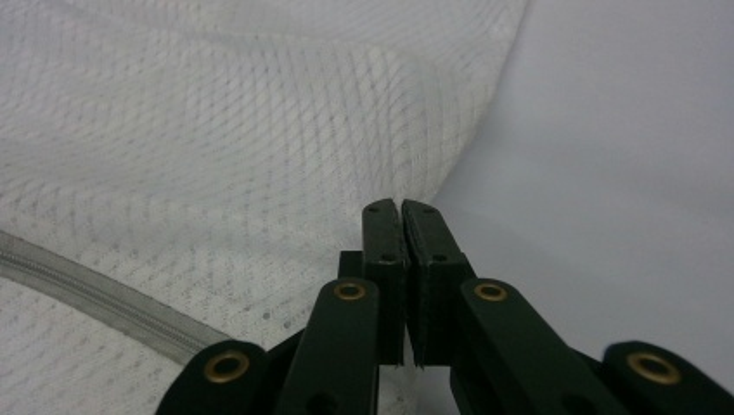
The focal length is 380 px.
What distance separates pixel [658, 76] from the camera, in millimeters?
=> 164 millimeters
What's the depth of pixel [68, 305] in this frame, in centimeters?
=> 9.8 centimeters
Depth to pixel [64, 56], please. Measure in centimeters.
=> 17.5 centimeters
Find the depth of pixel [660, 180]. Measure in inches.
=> 5.4 inches
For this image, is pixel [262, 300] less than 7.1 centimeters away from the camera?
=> no
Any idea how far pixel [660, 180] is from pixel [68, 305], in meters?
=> 0.195 meters
